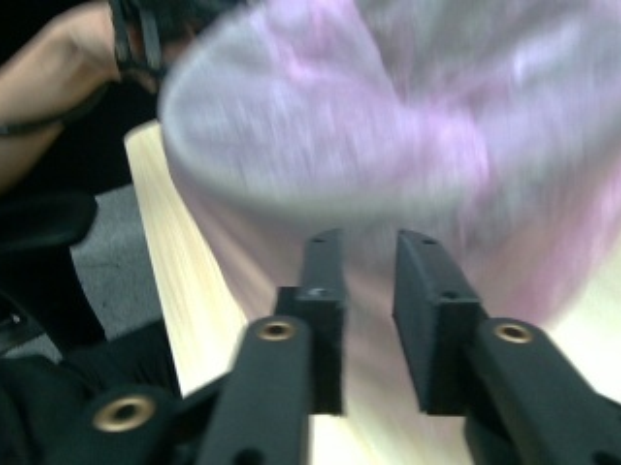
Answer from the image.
**Question:** Find out if point (266, 338) is farther than 10 cm from the camera
Write 1 for yes and 0 for no.
**Answer:** 0

**Question:** Find out if point (332, 167) is farther than 20 cm from the camera
Write 1 for yes and 0 for no.
**Answer:** 0

**Question:** Find out if point (154, 202) is farther than 20 cm from the camera
Write 1 for yes and 0 for no.
**Answer:** 1

**Question:** Find out if point (618, 76) is farther than 6 cm from the camera
Write 1 for yes and 0 for no.
**Answer:** 1

**Question:** Find out if point (167, 403) is farther than 10 cm from the camera
Write 1 for yes and 0 for no.
**Answer:** 0

**Question:** Find out if point (614, 363) is farther than 50 cm from the camera
Write 1 for yes and 0 for no.
**Answer:** 0

